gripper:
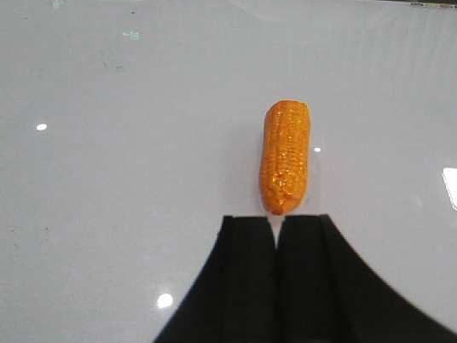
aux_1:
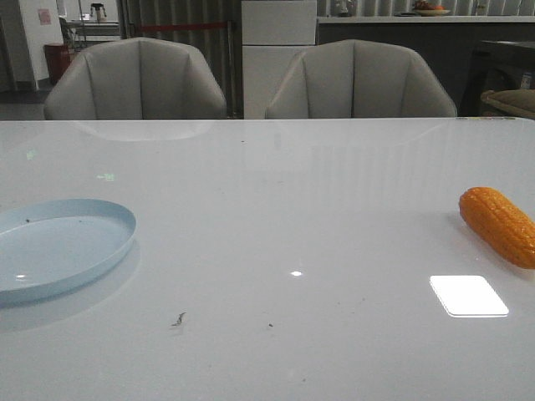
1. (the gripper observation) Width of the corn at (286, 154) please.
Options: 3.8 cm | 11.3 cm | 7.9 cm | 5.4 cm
3.8 cm
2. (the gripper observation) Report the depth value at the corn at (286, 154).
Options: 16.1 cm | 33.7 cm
33.7 cm
